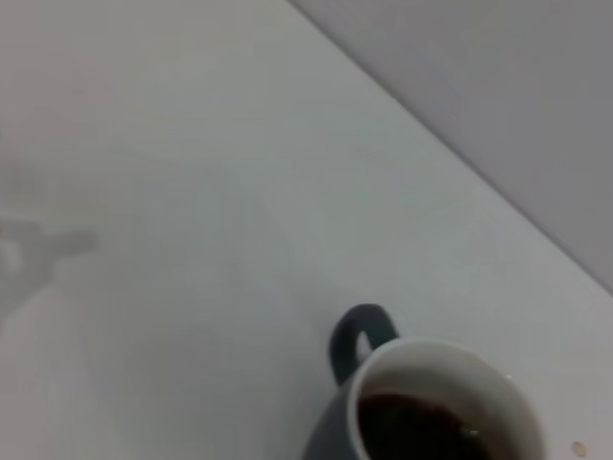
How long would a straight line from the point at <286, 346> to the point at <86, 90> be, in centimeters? 22.8 centimeters.
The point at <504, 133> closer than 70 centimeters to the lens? Yep.
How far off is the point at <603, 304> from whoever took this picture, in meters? 0.434 meters.
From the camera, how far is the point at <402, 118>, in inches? 20.5 inches.
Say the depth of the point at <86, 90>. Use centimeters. 46.1 centimeters.
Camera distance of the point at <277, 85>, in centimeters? 51.4 centimeters.
